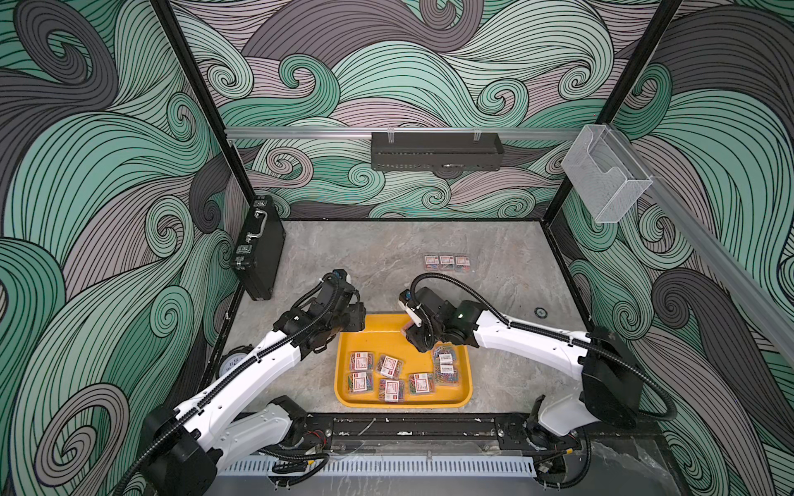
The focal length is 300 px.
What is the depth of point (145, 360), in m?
0.694
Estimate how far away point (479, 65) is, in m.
0.831
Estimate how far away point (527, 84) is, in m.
0.874
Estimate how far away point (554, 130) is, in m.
0.971
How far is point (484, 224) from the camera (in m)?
1.230
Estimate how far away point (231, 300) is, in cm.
104.9
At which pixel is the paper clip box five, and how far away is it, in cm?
(390, 367), 82.7 cm
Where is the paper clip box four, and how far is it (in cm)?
(359, 361), 84.1 cm
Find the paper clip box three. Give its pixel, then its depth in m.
(447, 262), 1.071 m
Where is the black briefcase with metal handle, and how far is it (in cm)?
(255, 261), 86.4 cm
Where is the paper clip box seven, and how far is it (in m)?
(390, 390), 0.789 m
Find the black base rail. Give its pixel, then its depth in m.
(325, 433), 0.741 m
